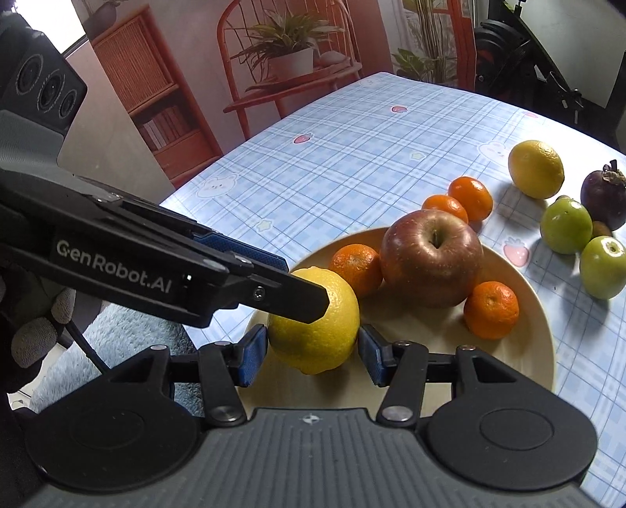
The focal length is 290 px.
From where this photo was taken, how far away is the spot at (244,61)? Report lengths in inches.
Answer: Close to 27.2 in.
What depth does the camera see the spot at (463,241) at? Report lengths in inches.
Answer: 5.8 in.
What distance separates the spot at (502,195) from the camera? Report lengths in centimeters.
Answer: Maybe 23.4 cm.
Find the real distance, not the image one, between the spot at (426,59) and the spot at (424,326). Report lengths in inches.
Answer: Best guess: 39.9 in.
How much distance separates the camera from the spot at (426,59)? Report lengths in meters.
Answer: About 0.789 m.
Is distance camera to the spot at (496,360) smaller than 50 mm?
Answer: No
